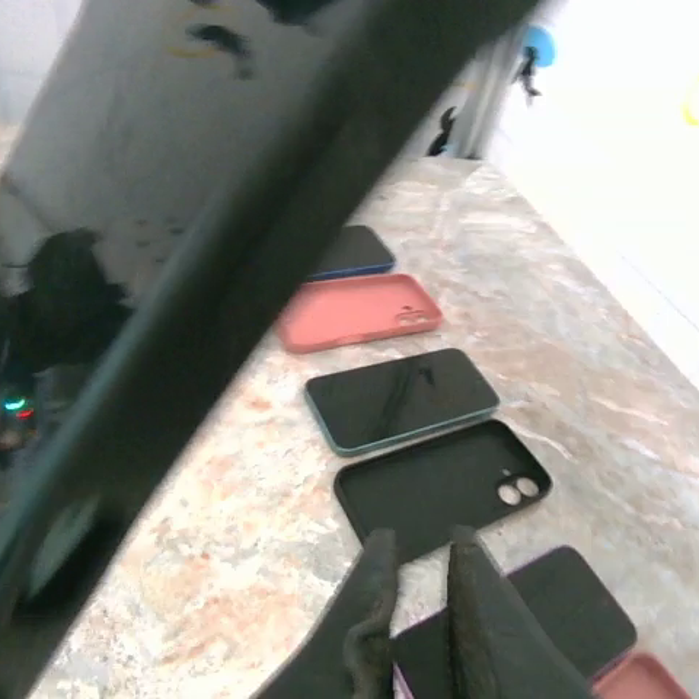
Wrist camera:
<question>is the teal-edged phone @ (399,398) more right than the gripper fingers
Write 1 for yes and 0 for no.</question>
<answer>0</answer>
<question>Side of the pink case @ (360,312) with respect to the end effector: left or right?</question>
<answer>My answer: left.</answer>
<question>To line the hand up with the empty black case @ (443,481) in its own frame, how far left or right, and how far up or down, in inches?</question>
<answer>Shift 0.7 in right and 7.2 in down.</answer>
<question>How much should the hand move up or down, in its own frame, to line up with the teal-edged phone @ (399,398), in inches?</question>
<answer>Go 5.9 in down.</answer>
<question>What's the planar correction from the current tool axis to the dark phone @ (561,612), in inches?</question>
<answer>Go 3.4 in right and 8.7 in down.</answer>
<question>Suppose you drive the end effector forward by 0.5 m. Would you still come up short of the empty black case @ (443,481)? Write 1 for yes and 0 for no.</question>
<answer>0</answer>
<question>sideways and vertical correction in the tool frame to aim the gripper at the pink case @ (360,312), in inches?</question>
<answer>You'd move 2.0 in left and 4.5 in down.</answer>
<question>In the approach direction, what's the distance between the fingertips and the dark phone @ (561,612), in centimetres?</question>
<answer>That'd be 17.0 cm.</answer>
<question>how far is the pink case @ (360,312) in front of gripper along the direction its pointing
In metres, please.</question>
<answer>Roughly 0.392 m ahead of the tips.</answer>
